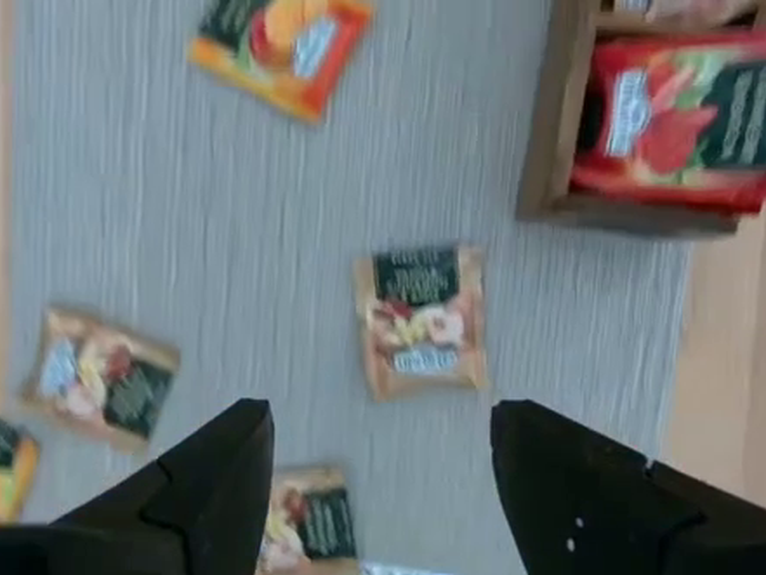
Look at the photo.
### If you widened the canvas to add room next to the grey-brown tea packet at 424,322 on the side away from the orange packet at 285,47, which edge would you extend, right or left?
right

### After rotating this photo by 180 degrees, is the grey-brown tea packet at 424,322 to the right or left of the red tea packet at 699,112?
right

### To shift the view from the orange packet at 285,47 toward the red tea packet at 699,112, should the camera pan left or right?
right

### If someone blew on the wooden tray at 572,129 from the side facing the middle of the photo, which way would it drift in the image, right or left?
right

